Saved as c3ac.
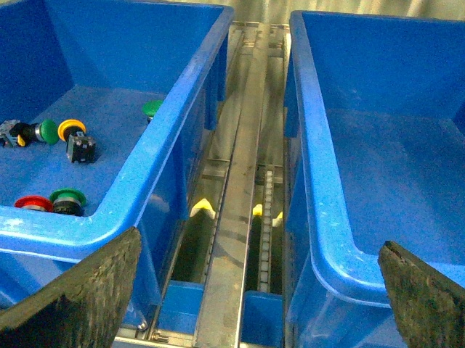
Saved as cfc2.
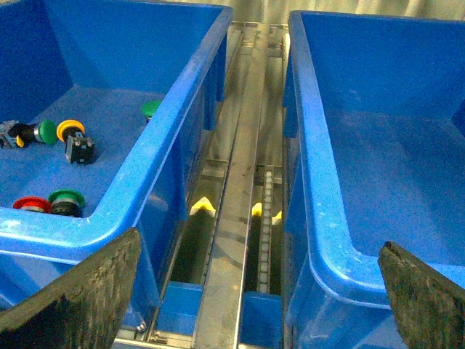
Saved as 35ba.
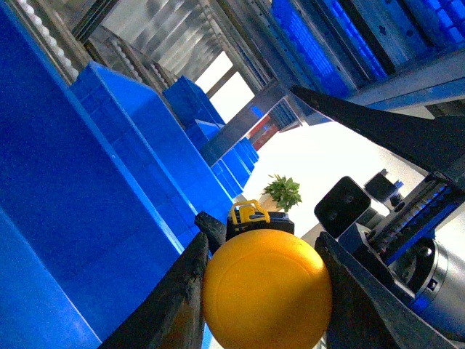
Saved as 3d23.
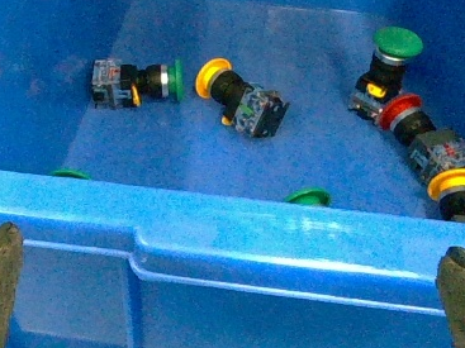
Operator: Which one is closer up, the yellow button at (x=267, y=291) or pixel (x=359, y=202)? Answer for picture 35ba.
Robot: the yellow button at (x=267, y=291)
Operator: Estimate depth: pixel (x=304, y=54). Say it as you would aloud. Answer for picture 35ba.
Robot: seventy-two centimetres
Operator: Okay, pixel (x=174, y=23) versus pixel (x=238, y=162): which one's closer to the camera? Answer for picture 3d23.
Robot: pixel (x=238, y=162)
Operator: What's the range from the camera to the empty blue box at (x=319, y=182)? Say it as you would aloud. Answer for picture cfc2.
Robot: seventeen centimetres
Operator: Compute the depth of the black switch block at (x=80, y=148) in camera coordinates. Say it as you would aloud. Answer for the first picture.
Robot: forty centimetres
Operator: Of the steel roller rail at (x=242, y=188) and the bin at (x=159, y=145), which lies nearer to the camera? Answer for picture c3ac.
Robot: the bin
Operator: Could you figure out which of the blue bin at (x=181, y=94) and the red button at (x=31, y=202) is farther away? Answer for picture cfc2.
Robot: the red button
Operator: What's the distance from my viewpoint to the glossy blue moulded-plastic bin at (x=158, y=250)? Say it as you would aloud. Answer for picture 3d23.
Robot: fourteen centimetres
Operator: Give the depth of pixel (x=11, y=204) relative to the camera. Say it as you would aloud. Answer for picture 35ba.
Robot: thirty-seven centimetres
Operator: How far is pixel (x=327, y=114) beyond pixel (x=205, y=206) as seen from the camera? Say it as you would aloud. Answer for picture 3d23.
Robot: thirty-one centimetres
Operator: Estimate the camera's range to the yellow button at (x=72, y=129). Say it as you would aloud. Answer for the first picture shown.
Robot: forty-three centimetres
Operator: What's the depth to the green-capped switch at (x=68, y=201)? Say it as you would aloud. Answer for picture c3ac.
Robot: thirty-three centimetres
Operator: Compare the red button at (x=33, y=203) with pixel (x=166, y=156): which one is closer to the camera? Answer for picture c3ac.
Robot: pixel (x=166, y=156)
